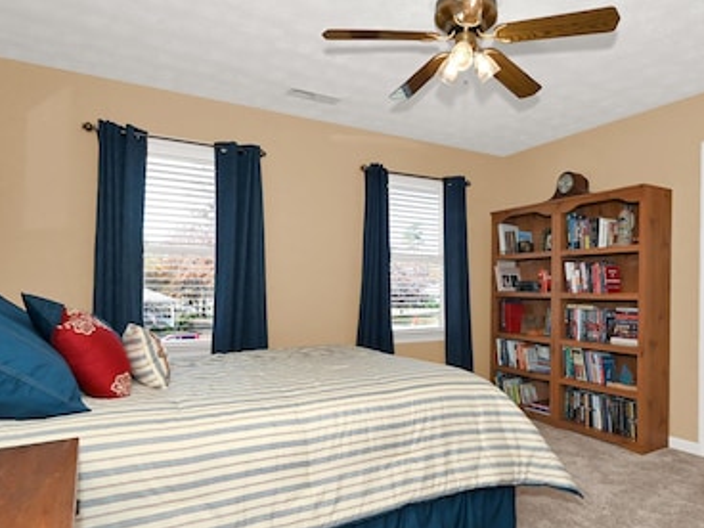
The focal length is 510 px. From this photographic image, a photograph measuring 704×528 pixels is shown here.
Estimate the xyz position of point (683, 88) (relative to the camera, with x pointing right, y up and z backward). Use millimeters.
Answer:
(2221, 1165, -3245)

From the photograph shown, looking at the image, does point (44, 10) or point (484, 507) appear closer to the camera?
point (484, 507)

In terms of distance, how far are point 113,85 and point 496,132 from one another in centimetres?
283

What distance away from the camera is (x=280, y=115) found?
408cm

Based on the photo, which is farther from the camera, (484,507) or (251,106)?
(251,106)

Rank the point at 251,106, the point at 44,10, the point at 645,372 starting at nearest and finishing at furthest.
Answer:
the point at 44,10 < the point at 645,372 < the point at 251,106

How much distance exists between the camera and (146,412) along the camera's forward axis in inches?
67.0

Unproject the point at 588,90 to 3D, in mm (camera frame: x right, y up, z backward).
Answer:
(1600, 1158, -3346)

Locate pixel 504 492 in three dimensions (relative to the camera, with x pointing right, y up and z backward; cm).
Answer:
(69, -103, -218)

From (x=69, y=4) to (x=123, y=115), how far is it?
0.96 m

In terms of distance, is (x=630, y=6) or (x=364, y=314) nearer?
(x=630, y=6)

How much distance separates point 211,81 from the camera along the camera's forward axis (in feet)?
11.7

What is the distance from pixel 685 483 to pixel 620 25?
257 cm

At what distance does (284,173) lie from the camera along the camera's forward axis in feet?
13.3

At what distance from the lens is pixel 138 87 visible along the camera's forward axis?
12.1ft

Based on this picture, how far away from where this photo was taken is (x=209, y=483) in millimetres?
1621

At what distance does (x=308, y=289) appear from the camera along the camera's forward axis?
4125 millimetres

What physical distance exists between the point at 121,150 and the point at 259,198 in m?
0.89

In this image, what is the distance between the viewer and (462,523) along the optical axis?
2.08m

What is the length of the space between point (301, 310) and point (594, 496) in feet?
8.03

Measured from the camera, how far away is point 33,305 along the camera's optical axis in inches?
79.6

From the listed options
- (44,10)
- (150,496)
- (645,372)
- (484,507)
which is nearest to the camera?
(150,496)

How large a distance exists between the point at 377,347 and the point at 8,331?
2.86 meters
